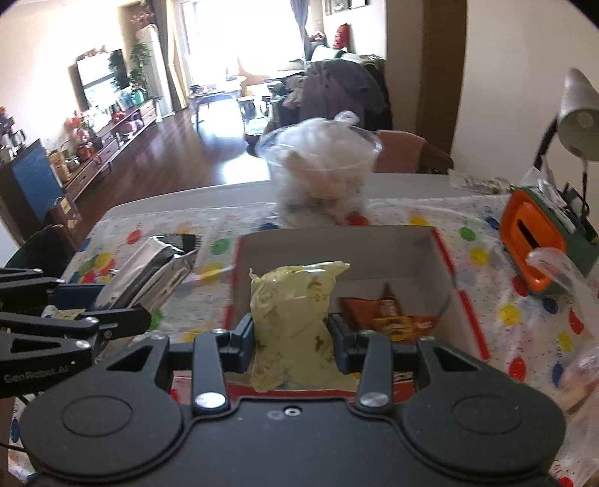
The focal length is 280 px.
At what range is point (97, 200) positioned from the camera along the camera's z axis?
2359 mm

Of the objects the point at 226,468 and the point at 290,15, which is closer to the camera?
the point at 226,468

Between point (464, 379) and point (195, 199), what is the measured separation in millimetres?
695

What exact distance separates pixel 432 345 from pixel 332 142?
424mm

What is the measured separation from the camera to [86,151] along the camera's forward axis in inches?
88.37

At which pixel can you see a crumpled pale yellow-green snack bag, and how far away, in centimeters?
[295, 321], 12.4 centimeters

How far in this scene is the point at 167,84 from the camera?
3.754 meters

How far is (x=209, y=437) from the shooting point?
0.045 metres

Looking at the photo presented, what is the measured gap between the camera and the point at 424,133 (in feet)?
6.626

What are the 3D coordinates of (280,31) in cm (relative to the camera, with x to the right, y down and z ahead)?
(-22.3, -358.3, 341.0)

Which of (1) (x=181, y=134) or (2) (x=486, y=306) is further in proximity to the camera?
(1) (x=181, y=134)

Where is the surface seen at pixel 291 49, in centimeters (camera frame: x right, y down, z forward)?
(-3.7, -334.8, 364.8)

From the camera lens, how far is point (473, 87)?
802 millimetres

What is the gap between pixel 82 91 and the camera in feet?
7.319

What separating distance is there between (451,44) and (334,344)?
2476 mm

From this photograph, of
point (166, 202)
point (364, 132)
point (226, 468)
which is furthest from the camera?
point (166, 202)

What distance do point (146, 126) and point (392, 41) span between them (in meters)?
3.550

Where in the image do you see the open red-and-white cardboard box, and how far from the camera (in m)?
(442, 255), 0.335 m

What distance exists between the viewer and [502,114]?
0.688m
